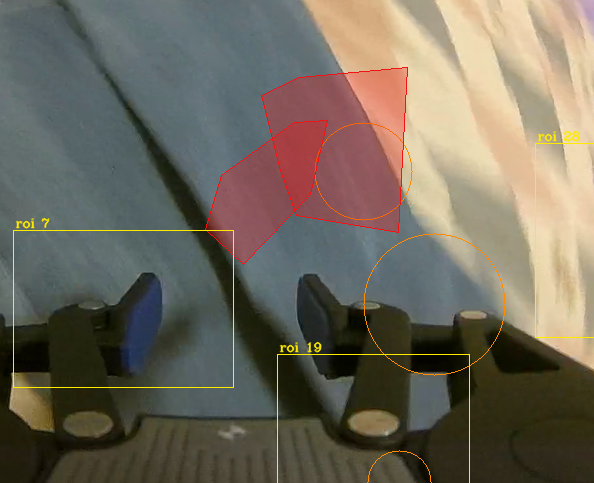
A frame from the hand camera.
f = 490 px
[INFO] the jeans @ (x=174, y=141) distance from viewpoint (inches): 8
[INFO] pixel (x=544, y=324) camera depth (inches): 17
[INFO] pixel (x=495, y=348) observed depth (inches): 4
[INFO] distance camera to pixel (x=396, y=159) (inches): 13
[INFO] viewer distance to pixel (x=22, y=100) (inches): 7
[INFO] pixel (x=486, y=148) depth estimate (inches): 18
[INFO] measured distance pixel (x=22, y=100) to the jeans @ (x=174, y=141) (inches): 3
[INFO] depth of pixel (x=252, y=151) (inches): 9
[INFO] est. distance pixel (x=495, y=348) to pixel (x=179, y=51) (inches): 8
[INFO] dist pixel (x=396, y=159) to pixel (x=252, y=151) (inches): 5
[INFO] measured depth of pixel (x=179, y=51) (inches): 9
